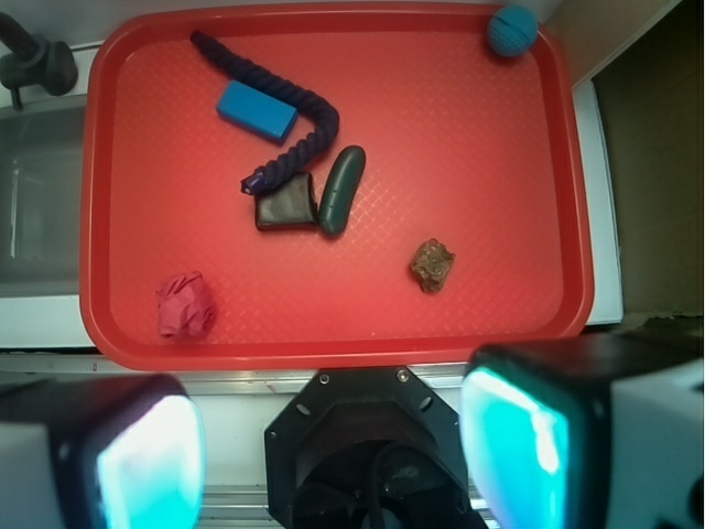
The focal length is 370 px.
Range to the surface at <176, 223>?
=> About 29.5 cm.
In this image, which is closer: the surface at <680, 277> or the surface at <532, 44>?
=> That's the surface at <680, 277>.
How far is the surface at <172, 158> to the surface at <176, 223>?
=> Around 5.6 cm.
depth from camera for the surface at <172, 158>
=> Somewhere near 29.9 cm.
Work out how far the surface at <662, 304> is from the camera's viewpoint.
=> I'd say 26.3 cm.
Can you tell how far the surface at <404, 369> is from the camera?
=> The depth is 27.3 cm.
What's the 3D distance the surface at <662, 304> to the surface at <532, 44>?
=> Around 24.6 cm, point to point.
